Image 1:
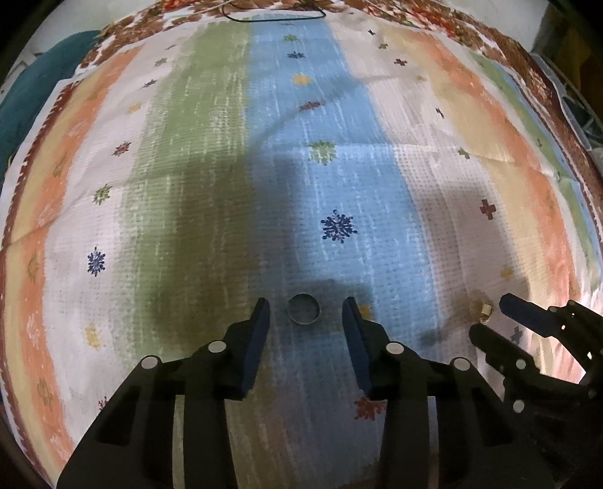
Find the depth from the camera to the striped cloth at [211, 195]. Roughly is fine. 6 in
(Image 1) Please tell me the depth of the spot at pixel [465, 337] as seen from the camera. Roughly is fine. 5 in
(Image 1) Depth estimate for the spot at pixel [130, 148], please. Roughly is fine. 6 in
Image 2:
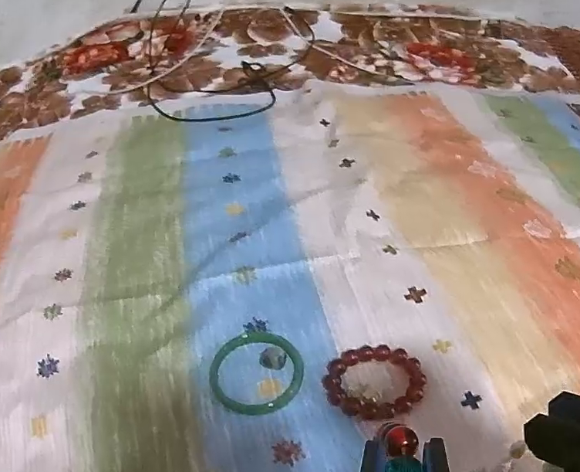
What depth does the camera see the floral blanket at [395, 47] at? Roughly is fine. 35 in
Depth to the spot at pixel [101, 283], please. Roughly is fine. 17 in
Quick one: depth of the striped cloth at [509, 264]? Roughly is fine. 18 in
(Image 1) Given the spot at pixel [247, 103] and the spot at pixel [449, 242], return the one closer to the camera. The spot at pixel [449, 242]
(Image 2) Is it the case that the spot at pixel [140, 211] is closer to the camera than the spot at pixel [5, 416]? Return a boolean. False
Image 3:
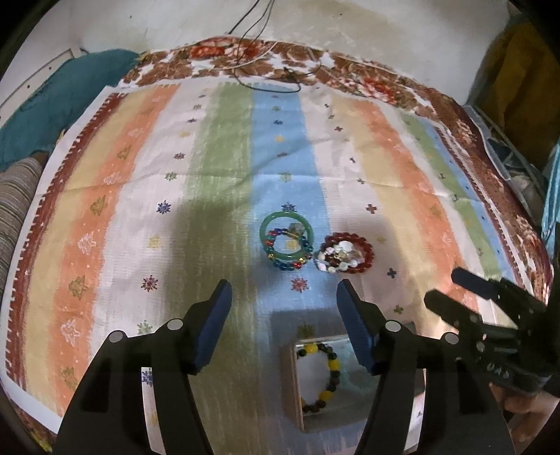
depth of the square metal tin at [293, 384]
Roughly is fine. 6 in
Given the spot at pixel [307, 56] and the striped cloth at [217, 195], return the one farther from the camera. The spot at pixel [307, 56]
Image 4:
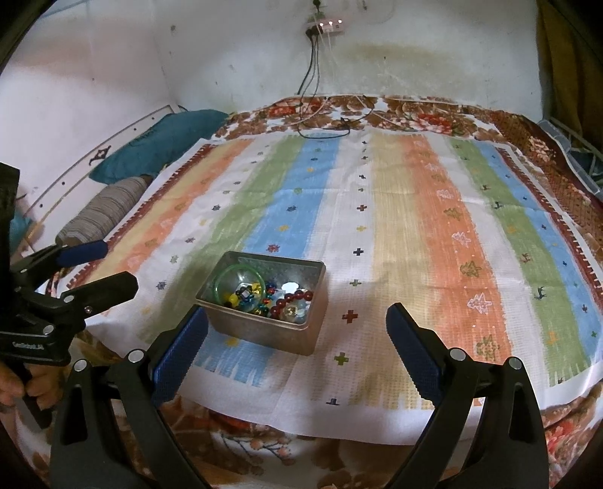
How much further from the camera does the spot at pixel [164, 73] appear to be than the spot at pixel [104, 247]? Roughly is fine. 31 in
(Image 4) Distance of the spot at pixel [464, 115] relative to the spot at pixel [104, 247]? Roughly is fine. 47 in
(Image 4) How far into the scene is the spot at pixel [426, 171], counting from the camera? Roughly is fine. 20 in
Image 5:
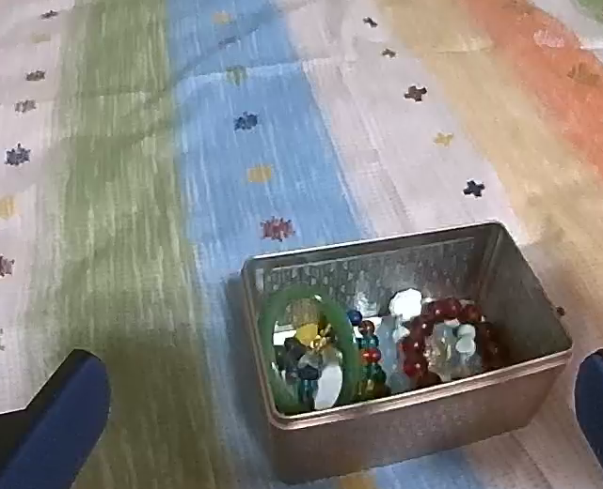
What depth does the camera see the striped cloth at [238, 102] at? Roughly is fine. 18 in
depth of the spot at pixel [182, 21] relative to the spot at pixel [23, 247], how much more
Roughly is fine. 7 in
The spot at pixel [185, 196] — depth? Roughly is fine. 16 in
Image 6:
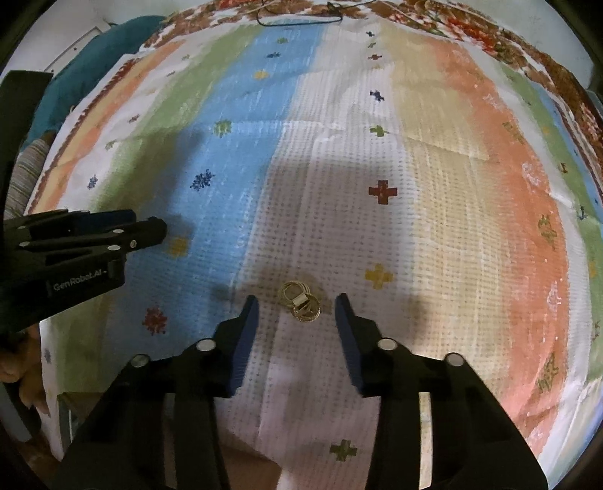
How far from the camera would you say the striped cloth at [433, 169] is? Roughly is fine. 6 in
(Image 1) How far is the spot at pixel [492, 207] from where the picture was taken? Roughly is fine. 6 in
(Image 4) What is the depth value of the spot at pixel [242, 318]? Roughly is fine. 9 in
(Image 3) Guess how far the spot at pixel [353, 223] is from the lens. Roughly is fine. 13 in
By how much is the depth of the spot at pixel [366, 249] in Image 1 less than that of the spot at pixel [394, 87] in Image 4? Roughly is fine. 26 in
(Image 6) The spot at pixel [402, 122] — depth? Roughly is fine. 7 in
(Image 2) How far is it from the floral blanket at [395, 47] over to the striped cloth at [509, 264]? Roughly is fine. 24 in
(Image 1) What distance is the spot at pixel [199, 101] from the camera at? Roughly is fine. 7 in
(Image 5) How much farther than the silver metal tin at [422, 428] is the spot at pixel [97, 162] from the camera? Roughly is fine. 6 in
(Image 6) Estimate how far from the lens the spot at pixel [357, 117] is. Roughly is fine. 7 in
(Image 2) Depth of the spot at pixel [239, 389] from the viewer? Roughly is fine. 14 in
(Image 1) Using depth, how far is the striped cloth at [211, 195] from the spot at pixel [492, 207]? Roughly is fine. 9 in
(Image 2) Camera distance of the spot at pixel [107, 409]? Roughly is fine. 13 in
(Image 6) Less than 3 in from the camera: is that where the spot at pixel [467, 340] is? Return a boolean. False
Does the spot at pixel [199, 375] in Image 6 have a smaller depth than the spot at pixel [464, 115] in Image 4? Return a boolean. True
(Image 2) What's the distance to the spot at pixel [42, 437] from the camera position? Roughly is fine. 12 in
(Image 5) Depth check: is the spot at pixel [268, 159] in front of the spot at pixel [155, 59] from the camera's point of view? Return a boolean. True
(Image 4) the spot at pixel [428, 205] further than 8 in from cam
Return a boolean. True
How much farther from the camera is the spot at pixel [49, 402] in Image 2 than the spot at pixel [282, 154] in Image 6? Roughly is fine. 6 in
